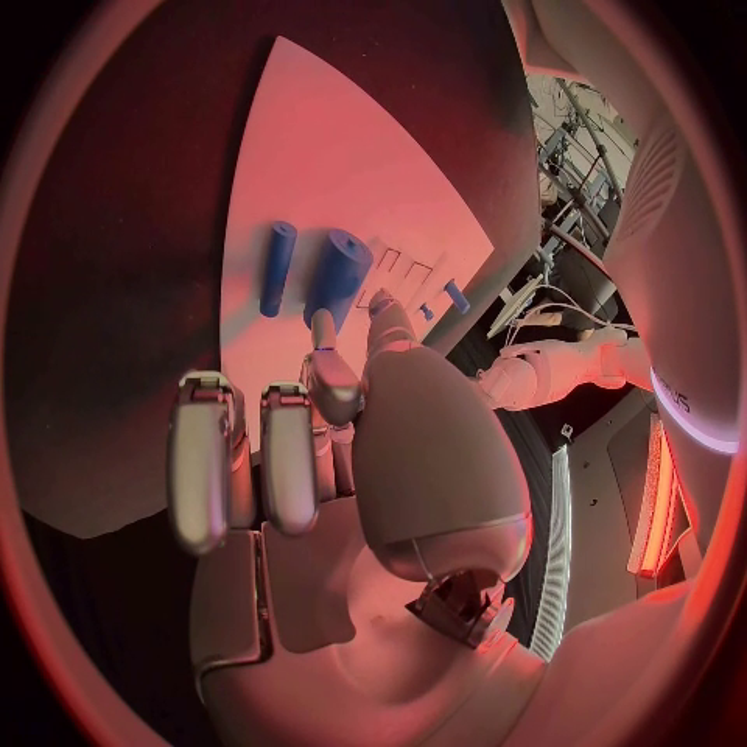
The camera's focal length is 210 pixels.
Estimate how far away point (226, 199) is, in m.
0.076
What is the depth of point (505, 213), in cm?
23.8
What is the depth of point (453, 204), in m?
0.170
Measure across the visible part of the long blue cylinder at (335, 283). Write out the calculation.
Real size ≈ 2.9 cm
Opposite edges: (315, 273), (357, 294)
Apparent size = √((357 − 315)² + (294 − 273)²) = 47 px
